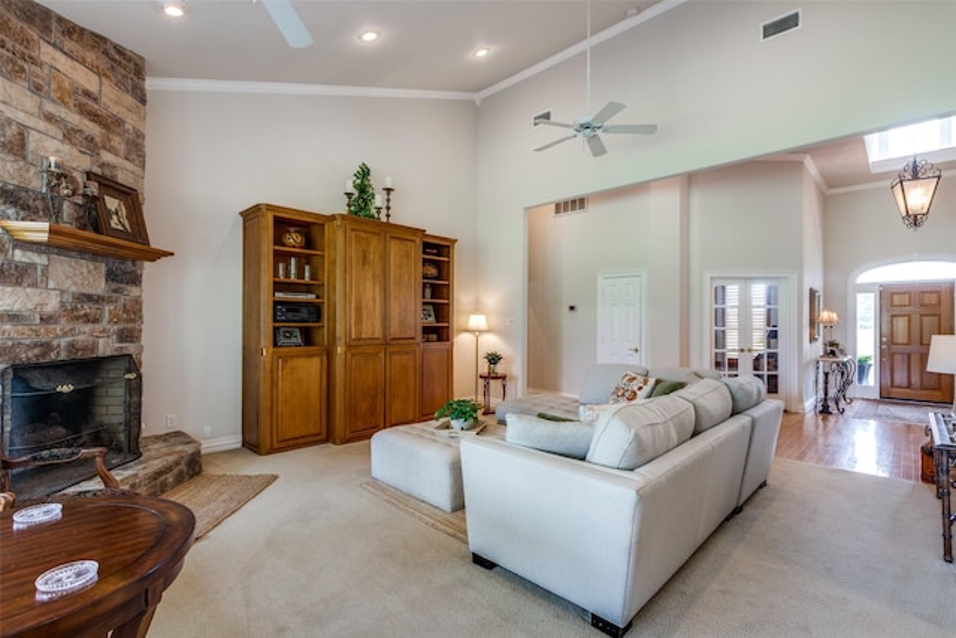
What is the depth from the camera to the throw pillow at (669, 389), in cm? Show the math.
Edge pixels: (650, 392), (686, 384)
True size parallel to the image plane ≈ 29.6 cm
Apparent size = sqrt((686 - 650)^2 + (392 - 384)^2) = 37 px
Focal length ≈ 460 px
Distance = focal length * true size / apparent size = 460 * 29.6 / 37 = 368.0 cm
